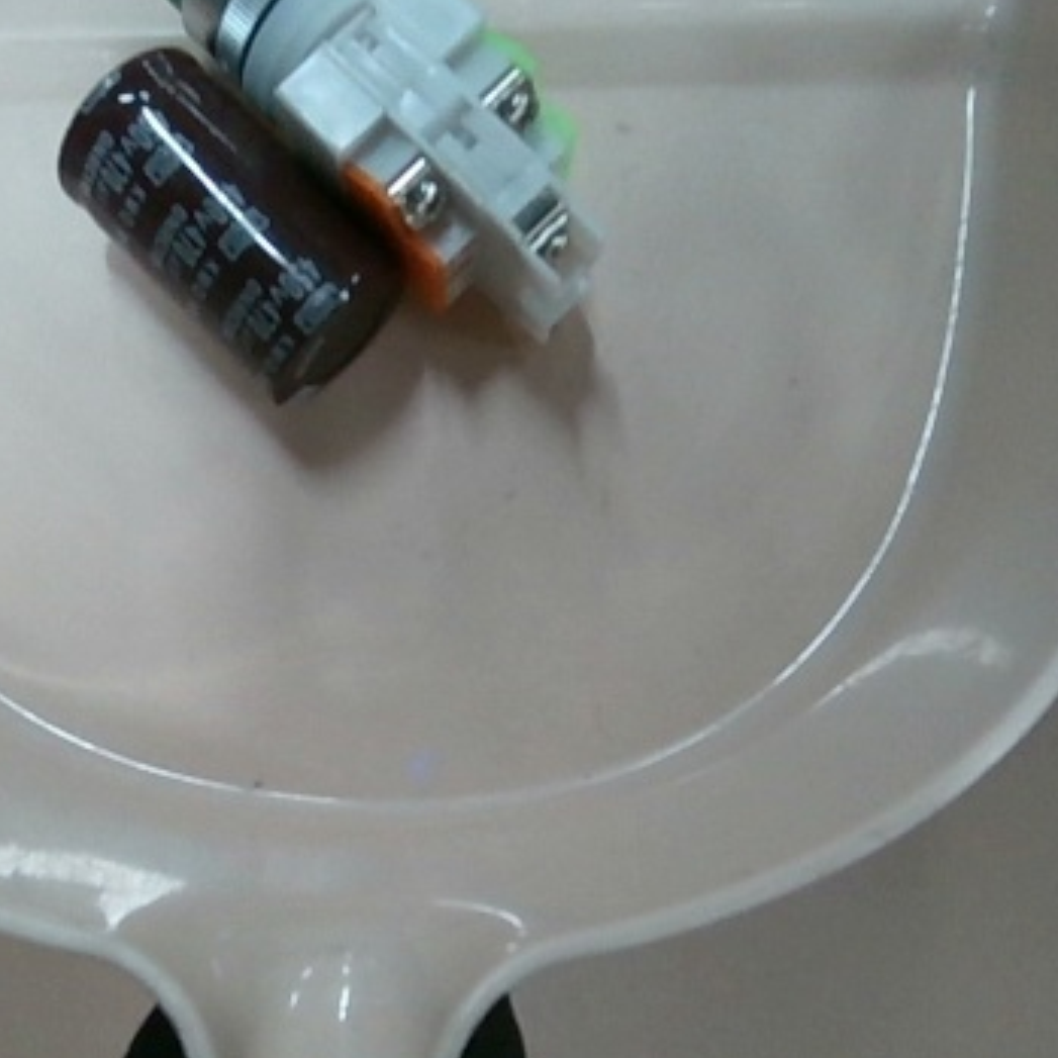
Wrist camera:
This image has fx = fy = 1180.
wondering how long the dark cylinder is
(Unit: cm) Format: JSON
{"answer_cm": 6.2}

How wide is the dark cylinder from the gripper's point of view in cm? Format: JSON
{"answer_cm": 3.0}

Depth reading at the dark cylinder in cm? Format: JSON
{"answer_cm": 19.4}

